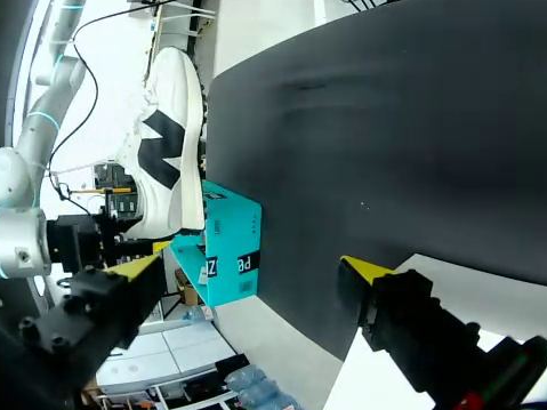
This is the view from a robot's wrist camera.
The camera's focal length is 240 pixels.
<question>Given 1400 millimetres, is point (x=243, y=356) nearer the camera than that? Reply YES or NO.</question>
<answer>NO</answer>
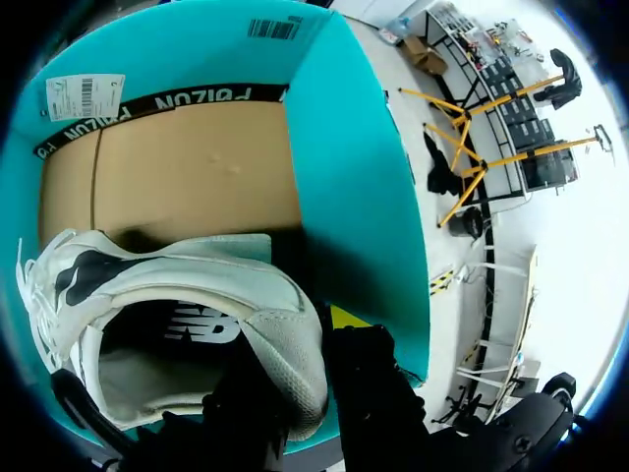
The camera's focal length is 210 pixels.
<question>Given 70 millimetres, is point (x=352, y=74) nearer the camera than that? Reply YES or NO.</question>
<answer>NO</answer>
